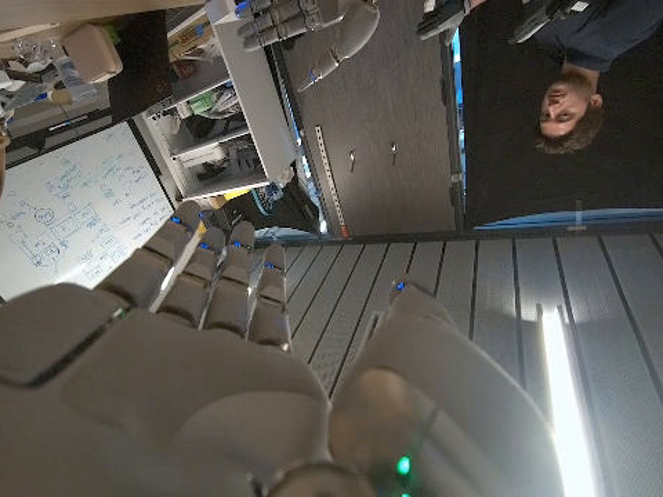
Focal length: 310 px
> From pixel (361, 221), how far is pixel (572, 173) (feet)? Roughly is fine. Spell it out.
four feet
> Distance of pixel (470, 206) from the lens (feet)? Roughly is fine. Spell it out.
eight feet
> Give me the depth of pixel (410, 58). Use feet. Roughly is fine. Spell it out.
six feet
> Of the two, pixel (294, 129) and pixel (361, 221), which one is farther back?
pixel (361, 221)
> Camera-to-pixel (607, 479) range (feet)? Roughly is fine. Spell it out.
four feet
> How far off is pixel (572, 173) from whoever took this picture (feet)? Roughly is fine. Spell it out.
seven feet
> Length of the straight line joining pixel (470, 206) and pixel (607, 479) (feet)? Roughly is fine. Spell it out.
five feet
